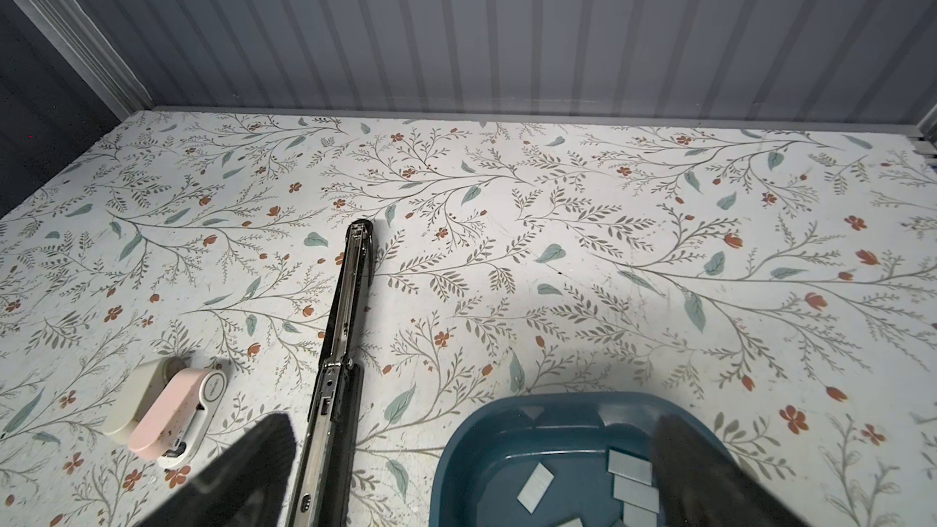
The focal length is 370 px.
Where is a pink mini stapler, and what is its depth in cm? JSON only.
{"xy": [170, 431], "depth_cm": 26.9}
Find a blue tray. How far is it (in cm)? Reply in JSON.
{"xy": [560, 431], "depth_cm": 25.0}
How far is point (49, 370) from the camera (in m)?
0.344
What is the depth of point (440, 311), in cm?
34.2
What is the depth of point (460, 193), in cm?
43.6
